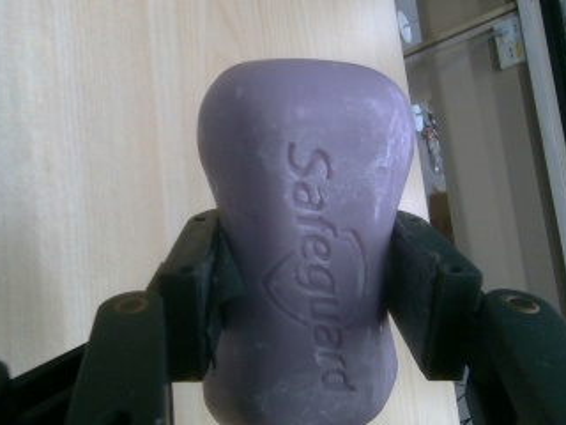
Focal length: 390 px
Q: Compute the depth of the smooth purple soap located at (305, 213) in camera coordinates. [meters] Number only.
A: 0.075
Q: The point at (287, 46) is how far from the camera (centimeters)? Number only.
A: 33.5
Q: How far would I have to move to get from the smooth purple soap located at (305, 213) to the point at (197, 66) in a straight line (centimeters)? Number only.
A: 20.8
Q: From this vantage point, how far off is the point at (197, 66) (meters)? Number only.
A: 0.249
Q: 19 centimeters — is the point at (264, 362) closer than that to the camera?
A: Yes
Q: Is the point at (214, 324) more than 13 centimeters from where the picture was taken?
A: No
